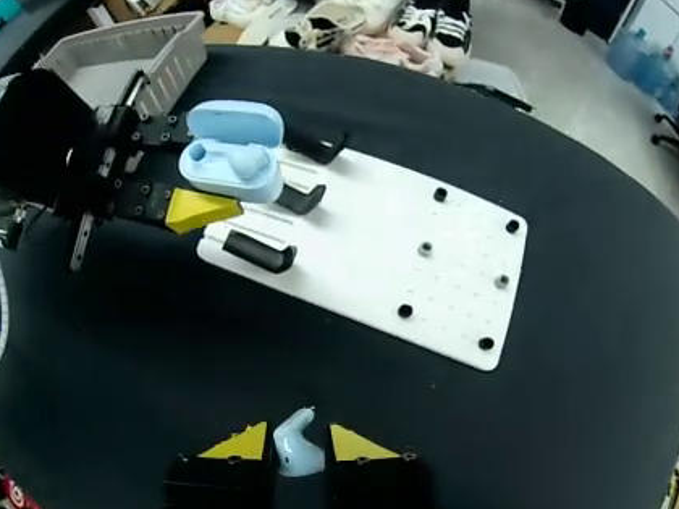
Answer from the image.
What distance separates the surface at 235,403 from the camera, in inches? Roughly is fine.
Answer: Somewhere near 11 in.
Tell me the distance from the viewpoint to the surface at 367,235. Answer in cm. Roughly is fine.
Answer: Somewhere near 31 cm.
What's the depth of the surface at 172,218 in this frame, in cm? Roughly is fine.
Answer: Around 16 cm.
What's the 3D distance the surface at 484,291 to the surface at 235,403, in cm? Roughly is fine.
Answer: Around 25 cm.
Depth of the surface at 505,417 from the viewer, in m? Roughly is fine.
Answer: It's roughly 0.27 m from the lens.
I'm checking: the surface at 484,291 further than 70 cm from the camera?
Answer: No
